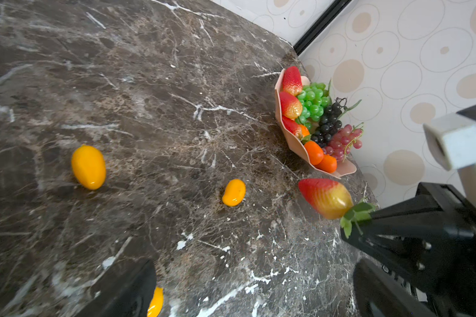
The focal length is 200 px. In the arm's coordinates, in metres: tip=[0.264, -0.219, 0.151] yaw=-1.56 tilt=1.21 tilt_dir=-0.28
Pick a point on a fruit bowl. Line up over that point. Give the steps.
Fruit bowl: pixel (295, 144)
Where the gripper would land: (154, 295)
Error right in the image ≈ 0.166 m
Error up in the image ≈ 0.213 m
Image right, in the arm's axes = (cos(yaw), sin(yaw)) = (cos(-1.56), sin(-1.56)) = (0.011, -1.000)
Image up, in the arm's axes = (-sin(yaw), cos(yaw)) = (1.000, 0.011)
Move = error right * image right + error up * image up = 0.166 * (0.011, -1.000) + 0.213 * (1.000, 0.011) = (0.215, -0.164) m
New position = tip + move = (0.264, -0.219) + (0.215, -0.164) = (0.479, -0.383) m
Length of the move = sqrt(0.215^2 + (-0.164)^2) = 0.270 m
Already lined up (within 0.02 m)? 0.270 >= 0.02, so no
